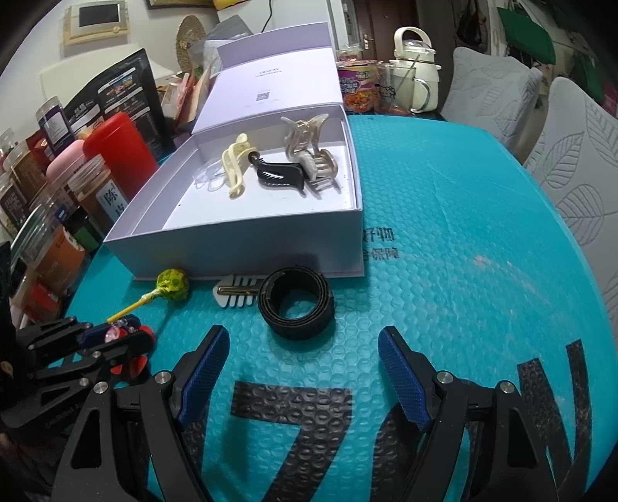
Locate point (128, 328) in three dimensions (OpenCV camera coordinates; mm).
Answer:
(-138, 51, 145)

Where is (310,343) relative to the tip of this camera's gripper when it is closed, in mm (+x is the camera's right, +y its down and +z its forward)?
(3, 12, 9)

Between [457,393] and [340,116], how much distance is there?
30.6 centimetres

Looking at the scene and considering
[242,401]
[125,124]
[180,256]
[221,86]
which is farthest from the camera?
[221,86]

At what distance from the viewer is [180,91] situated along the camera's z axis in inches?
13.13

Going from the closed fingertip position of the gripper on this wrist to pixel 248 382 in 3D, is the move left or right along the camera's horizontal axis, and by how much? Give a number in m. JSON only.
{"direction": "left", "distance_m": 0.035}

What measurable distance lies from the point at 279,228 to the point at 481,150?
30.9 cm

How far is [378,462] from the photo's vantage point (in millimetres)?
88

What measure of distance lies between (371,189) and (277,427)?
8.32 inches

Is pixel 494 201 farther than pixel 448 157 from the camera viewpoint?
No

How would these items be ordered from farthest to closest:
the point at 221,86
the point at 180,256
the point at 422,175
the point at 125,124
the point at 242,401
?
the point at 221,86 → the point at 125,124 → the point at 422,175 → the point at 180,256 → the point at 242,401

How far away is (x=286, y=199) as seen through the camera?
0.23 metres

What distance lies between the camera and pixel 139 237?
0.493 feet

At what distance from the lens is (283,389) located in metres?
0.12

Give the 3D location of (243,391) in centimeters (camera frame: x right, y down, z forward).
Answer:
(-3.6, 7.7, 12.5)

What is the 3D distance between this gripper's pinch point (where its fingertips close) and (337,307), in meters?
0.03

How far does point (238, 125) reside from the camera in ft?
0.92

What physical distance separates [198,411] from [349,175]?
0.776 feet

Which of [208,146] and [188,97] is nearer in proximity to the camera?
[208,146]

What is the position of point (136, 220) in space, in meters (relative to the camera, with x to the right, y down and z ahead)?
(-0.174, -0.045, 0.202)

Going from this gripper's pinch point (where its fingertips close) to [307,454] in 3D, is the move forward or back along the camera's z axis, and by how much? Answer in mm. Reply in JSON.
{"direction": "back", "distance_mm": 32}

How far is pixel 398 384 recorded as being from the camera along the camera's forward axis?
8.6 centimetres

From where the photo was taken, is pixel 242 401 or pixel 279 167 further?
pixel 279 167

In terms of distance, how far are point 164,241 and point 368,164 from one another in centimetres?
21.9

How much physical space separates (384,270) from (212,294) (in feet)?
0.42

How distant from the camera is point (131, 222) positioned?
195mm

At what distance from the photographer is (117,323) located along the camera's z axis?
14.0 cm
